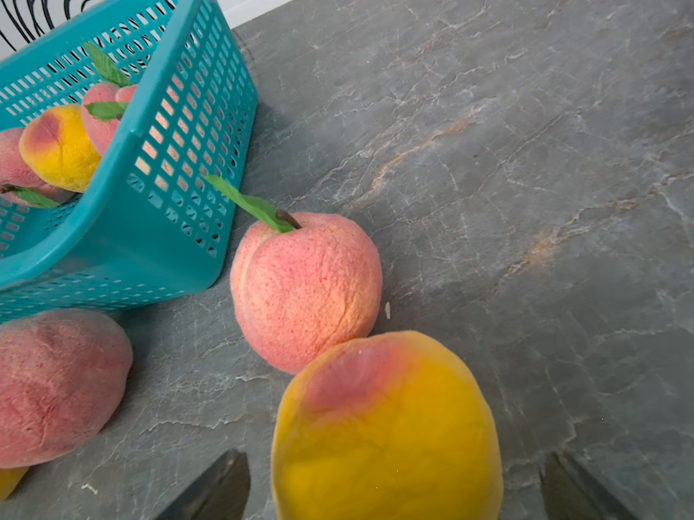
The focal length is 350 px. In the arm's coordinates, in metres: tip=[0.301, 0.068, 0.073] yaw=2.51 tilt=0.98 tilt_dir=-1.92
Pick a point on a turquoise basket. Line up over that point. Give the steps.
Turquoise basket: at (69, 254)
Spot straight below the gripper: (398, 428)
Gap right in the picture ≈ -0.143 m
Gap up in the picture ≈ 0.060 m
Picture right, in the arm's axes = (cos(yaw), sin(yaw)) = (cos(2.51), sin(2.51)) = (-0.807, 0.590)
Picture up, in the arm's axes = (-sin(yaw), cos(yaw)) = (-0.590, -0.807)
Move = gap right × picture right + gap up × picture up = -0.143 × (-0.807, 0.590) + 0.060 × (-0.590, -0.807) = (0.080, -0.133) m
New position = tip + move = (0.301, 0.068) + (0.080, -0.133) = (0.381, -0.065) m
Distance to move = √(0.080² + (-0.133)²) = 0.155 m
Already lined up (within 0.02 m)? 0.155 ≥ 0.02, so no
